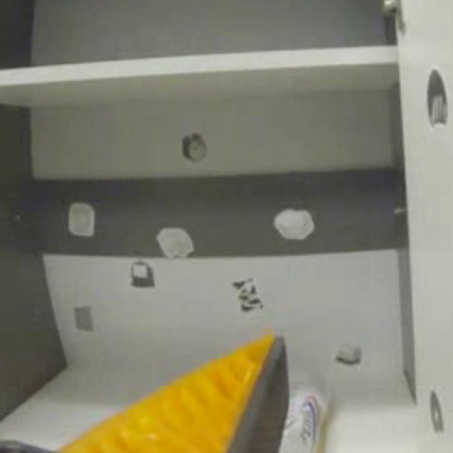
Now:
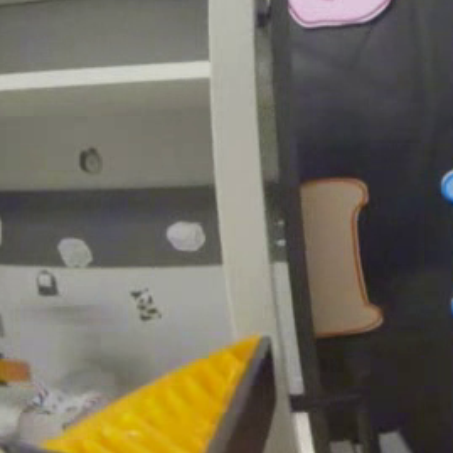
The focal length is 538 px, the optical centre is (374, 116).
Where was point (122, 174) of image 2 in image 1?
[227, 160]
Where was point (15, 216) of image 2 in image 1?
[110, 205]
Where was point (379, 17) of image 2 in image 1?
out of view
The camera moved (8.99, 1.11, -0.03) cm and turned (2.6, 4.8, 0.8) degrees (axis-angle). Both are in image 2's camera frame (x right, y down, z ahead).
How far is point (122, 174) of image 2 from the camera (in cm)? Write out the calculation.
Match in image 1: (227, 160)
Lens distortion: too large to triangulate
Depth by eye ≈ 66.1 cm
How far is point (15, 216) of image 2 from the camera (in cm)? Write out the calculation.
Match in image 1: (110, 205)
Lens distortion: too large to triangulate
Depth by eye ≈ 61.8 cm
